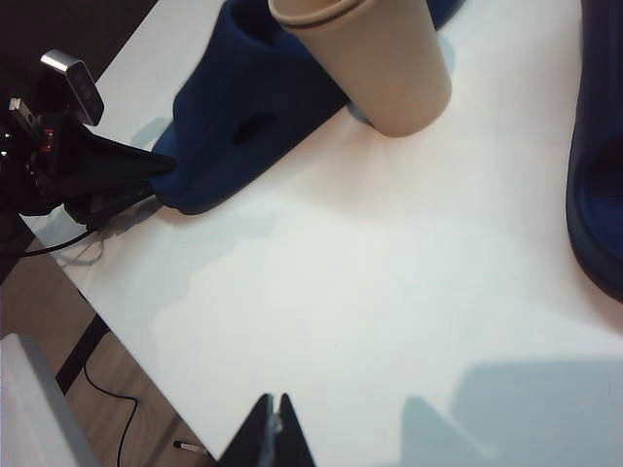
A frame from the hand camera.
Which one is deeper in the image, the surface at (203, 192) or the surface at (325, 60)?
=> the surface at (203, 192)
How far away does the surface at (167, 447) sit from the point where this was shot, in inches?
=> approx. 47.6 inches
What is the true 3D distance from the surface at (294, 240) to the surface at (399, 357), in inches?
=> approx. 4.1 inches
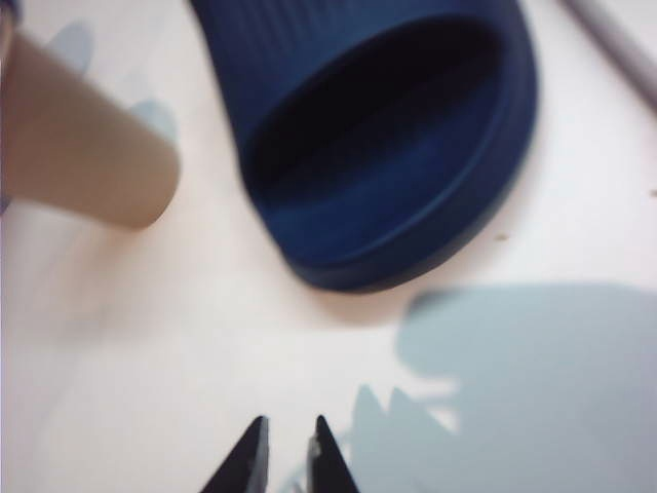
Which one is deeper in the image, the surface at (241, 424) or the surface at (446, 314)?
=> the surface at (241, 424)
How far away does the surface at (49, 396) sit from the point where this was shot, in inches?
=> approx. 9.8 inches
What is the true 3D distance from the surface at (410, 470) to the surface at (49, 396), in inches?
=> approx. 8.1 inches
